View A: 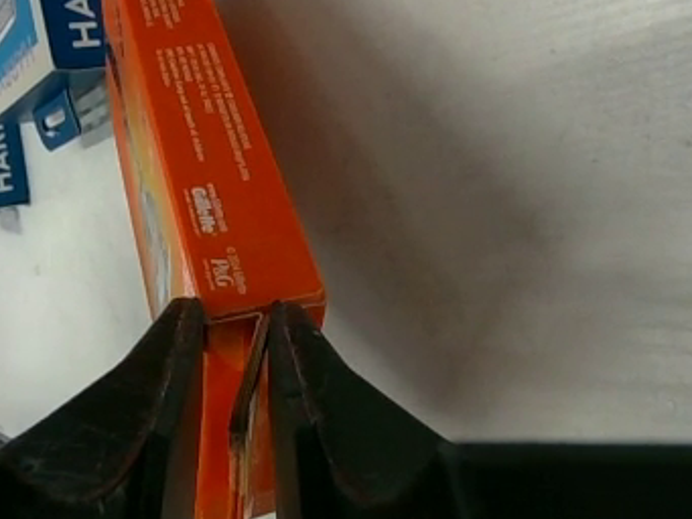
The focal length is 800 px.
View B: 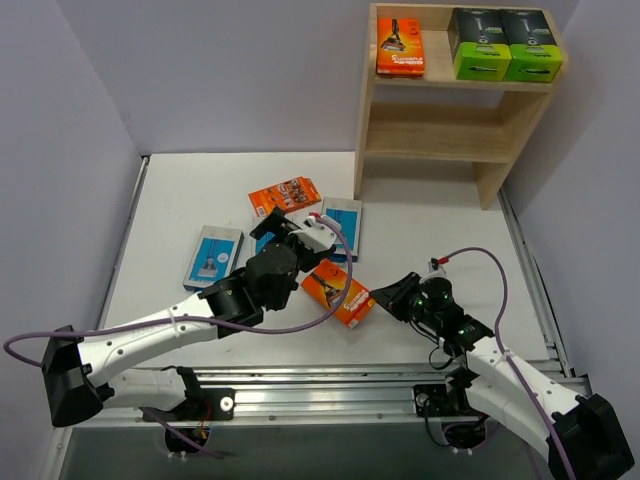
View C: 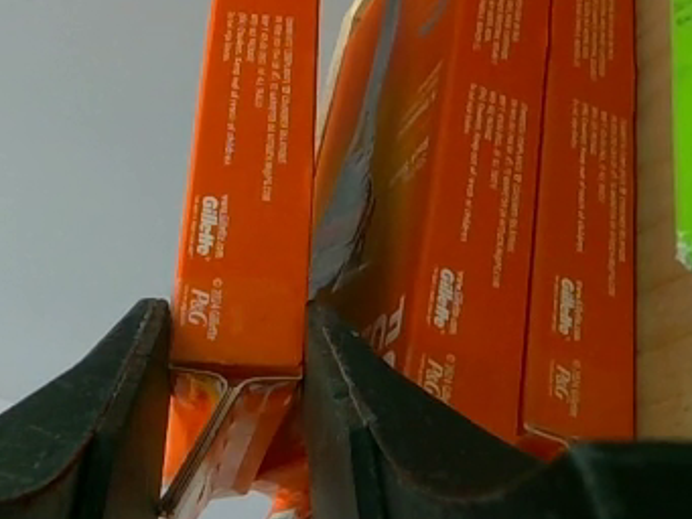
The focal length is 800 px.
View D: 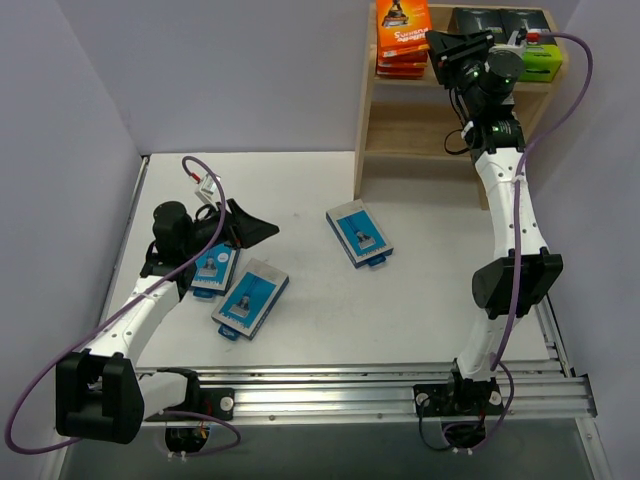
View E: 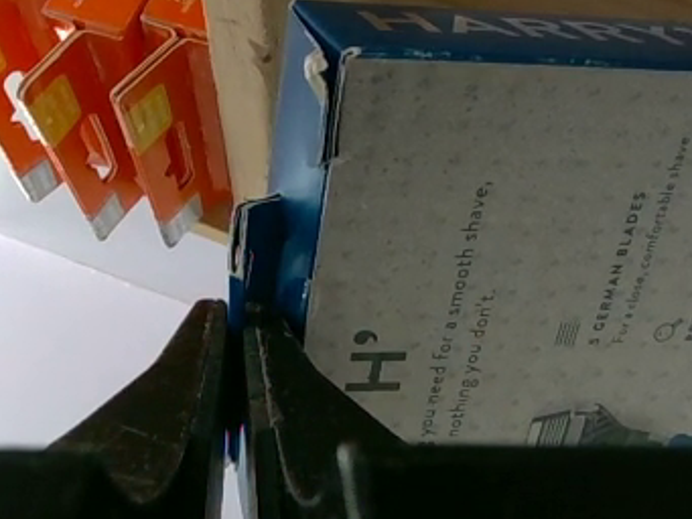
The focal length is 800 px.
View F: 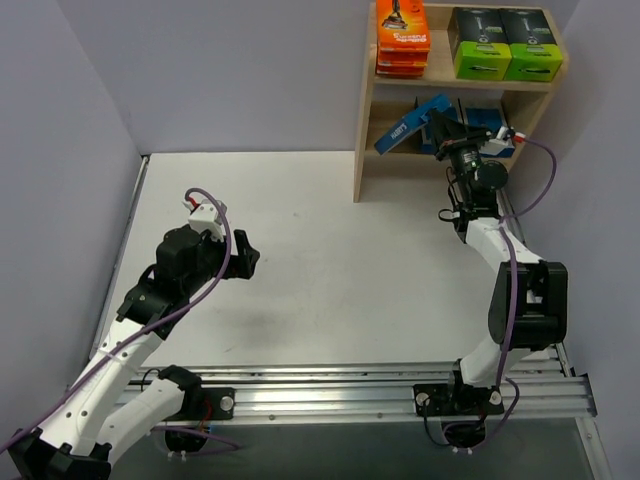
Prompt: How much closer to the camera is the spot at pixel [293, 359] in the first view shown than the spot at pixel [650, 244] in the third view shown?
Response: 7.7 cm

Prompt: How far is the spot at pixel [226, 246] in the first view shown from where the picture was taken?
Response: 15.6 cm

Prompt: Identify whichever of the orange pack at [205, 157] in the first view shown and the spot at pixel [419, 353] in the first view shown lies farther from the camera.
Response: the spot at pixel [419, 353] in the first view shown

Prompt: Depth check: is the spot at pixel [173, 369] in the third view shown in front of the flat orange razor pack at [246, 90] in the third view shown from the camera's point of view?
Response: yes

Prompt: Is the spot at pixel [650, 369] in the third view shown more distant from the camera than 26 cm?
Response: no

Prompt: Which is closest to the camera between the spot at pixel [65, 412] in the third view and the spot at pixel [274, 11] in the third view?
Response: the spot at pixel [65, 412] in the third view

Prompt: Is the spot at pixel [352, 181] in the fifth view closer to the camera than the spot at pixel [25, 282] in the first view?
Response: yes

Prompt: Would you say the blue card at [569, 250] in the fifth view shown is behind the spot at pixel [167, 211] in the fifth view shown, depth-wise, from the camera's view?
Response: no

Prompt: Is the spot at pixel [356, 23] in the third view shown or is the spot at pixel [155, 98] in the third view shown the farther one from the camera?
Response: the spot at pixel [155, 98] in the third view shown

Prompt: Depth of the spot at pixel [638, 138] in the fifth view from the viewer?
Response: 13.4 cm

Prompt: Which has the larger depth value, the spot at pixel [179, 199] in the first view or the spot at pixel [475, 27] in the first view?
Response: the spot at pixel [475, 27] in the first view

